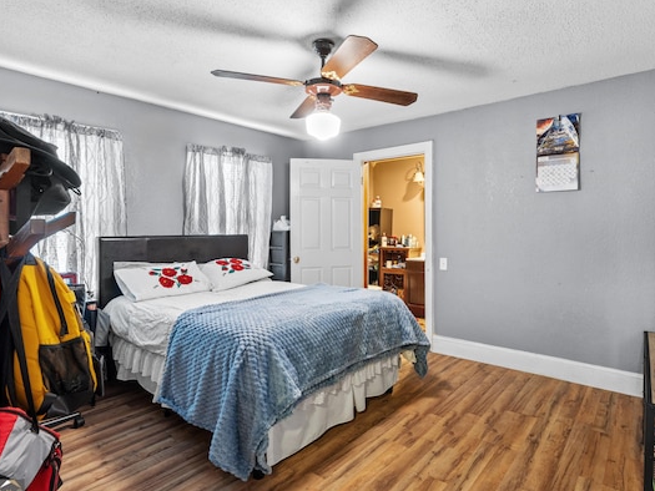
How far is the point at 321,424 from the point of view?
97.1 inches

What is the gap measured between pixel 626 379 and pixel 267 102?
3.89m

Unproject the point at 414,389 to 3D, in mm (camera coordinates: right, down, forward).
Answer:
(720, 1179, 3223)

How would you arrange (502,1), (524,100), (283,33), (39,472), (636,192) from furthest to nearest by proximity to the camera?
(524,100)
(636,192)
(283,33)
(502,1)
(39,472)

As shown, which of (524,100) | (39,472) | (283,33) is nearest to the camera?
(39,472)

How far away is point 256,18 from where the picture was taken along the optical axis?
2261mm

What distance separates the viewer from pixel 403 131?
4374mm

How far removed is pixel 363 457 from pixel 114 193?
2990mm

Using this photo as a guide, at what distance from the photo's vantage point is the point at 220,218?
435 cm

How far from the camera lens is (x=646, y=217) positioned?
2.93 meters

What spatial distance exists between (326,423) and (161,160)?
9.59 feet

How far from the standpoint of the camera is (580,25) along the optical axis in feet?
7.44

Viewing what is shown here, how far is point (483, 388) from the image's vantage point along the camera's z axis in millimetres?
3219

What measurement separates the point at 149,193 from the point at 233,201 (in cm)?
90

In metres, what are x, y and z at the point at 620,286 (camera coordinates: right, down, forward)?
(2.34, 0.32, 3.06)

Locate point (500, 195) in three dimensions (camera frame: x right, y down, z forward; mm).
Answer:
(1656, -482, 3686)

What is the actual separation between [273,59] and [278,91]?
26.9 inches

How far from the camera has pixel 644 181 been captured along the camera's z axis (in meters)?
2.94

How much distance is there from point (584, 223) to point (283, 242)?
10.2ft

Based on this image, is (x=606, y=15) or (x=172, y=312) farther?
(x=172, y=312)

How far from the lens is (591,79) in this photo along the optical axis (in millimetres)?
3079

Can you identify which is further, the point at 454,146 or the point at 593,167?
the point at 454,146

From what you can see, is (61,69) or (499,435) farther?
(61,69)
